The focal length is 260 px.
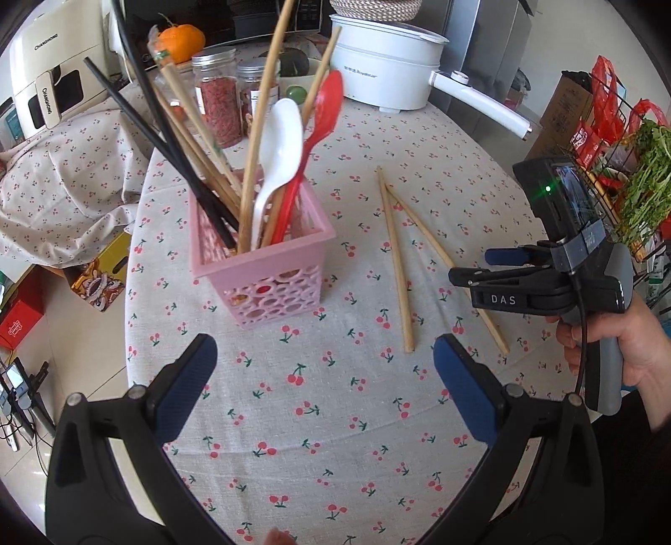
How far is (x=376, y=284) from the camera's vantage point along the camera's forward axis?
9.21 inches

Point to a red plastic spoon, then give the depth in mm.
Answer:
(325, 105), 132 mm

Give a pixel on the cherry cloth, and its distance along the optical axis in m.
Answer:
[336, 419], 0.168 m

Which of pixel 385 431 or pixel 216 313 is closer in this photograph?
pixel 385 431

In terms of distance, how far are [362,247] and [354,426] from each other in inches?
6.53

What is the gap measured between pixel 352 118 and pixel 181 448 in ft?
1.651

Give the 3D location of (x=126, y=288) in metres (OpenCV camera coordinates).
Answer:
(-0.206, 0.026, 0.211)

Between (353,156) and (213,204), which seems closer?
(213,204)

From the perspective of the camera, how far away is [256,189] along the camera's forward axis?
0.170 metres

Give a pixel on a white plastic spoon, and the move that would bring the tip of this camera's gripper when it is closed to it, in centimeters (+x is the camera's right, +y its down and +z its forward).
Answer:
(279, 138), offset (-2.6, -10.8, 0.7)

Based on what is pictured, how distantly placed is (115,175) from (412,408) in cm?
62.8

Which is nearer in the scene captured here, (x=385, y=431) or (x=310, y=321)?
(x=385, y=431)

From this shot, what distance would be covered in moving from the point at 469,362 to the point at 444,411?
0.438 ft

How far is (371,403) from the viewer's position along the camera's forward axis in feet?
0.578

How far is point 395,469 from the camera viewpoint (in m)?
0.145

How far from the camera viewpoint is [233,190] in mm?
160

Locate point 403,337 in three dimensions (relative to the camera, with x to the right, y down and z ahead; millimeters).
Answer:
(67, 63, 207)

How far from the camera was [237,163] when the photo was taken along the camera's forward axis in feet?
1.020

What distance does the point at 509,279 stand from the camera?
156 millimetres

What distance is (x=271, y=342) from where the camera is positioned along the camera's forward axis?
198 millimetres
